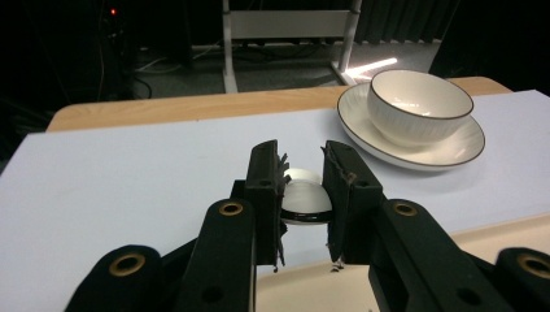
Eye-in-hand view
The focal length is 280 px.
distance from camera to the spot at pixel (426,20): 226.8cm
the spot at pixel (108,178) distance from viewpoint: 29.6cm
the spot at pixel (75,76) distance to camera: 119.9cm
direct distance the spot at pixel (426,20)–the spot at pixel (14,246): 275.9cm
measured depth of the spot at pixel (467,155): 32.0cm
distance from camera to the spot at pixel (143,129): 36.1cm
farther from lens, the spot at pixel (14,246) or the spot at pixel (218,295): the spot at pixel (14,246)
